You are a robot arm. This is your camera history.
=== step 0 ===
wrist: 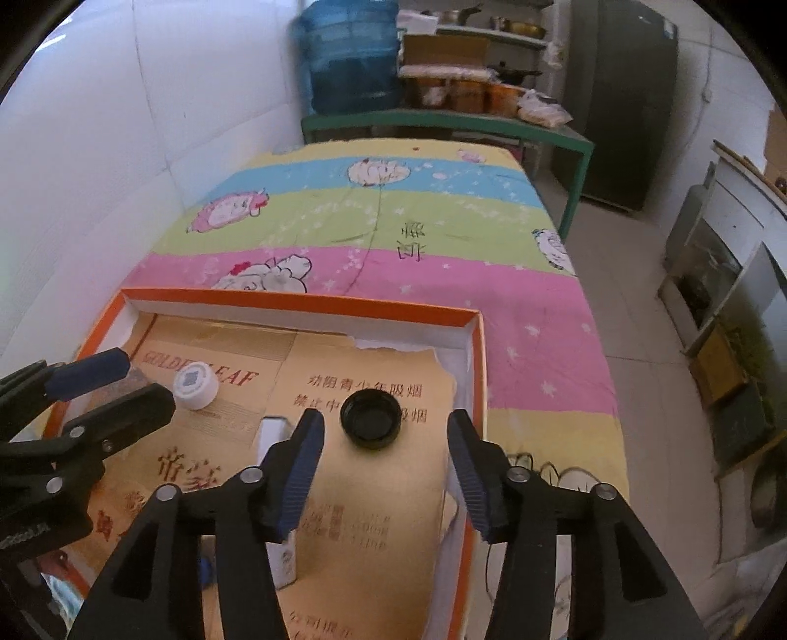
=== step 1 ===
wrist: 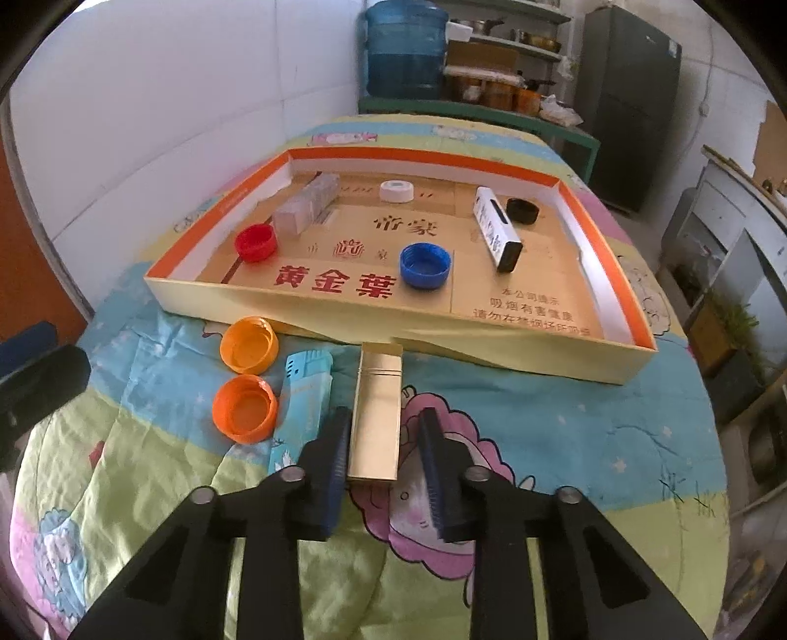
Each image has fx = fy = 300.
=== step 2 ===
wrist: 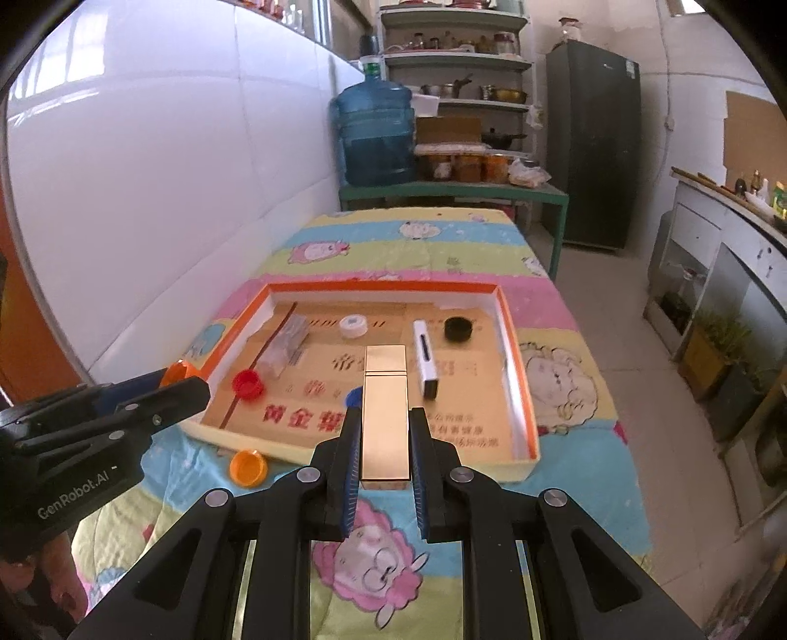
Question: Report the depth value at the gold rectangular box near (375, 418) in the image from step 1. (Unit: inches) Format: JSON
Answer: {"value_in": 4.4}

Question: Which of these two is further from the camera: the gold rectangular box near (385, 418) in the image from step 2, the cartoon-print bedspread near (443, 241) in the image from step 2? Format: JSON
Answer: {"value": "cartoon-print bedspread"}

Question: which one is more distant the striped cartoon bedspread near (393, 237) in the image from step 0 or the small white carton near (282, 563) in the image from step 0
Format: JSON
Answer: {"value": "striped cartoon bedspread"}

